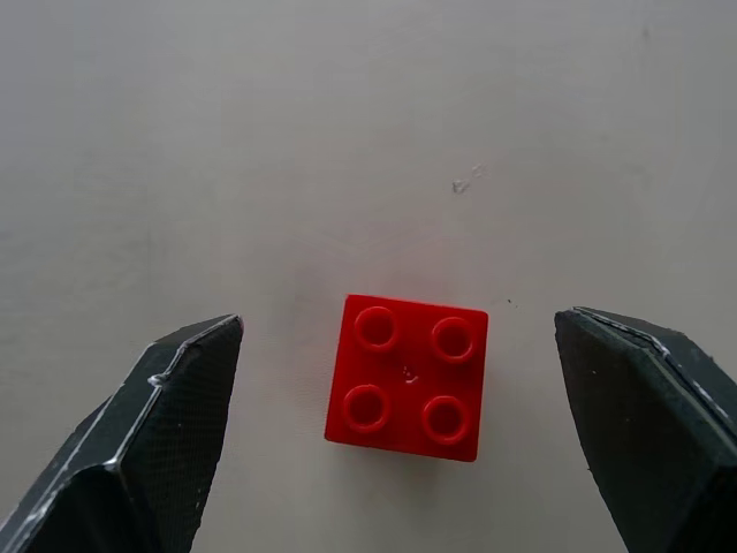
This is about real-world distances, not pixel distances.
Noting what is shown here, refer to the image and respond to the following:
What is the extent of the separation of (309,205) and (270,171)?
0.055 ft

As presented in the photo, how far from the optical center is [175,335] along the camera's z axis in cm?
8.1

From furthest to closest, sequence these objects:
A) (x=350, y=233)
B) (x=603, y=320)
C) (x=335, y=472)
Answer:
(x=350, y=233)
(x=335, y=472)
(x=603, y=320)

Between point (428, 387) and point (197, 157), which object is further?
point (197, 157)

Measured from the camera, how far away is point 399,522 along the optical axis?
0.109 m

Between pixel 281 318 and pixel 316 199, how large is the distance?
0.037m

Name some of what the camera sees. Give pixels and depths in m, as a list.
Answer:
- table (346,138): 0.141 m
- red cube (409,377): 0.098 m

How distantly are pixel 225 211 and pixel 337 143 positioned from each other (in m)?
0.040

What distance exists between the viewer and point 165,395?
0.065 m

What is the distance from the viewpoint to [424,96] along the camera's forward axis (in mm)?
145

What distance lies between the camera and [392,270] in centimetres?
13.0

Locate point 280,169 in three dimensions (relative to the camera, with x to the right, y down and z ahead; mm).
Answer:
(-25, -32, 139)

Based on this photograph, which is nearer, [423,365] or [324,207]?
[423,365]

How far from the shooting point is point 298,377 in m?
0.117

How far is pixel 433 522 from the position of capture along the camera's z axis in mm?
107

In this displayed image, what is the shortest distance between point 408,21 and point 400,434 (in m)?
0.131

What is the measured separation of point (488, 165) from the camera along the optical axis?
13.9cm

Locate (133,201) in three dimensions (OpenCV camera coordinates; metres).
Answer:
(-0.070, -0.023, 0.137)
